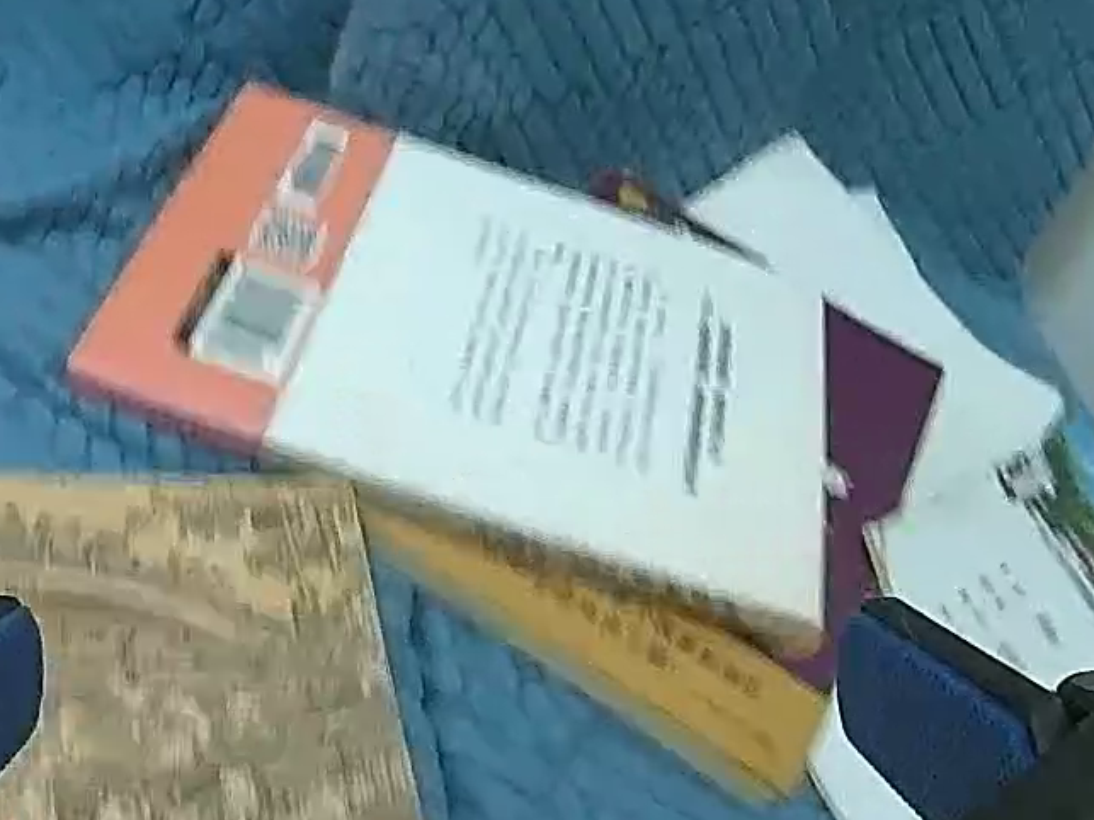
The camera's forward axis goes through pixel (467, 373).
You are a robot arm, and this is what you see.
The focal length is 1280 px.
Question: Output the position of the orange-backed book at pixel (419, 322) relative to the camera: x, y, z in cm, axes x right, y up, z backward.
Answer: (-0.7, -0.3, -37.8)

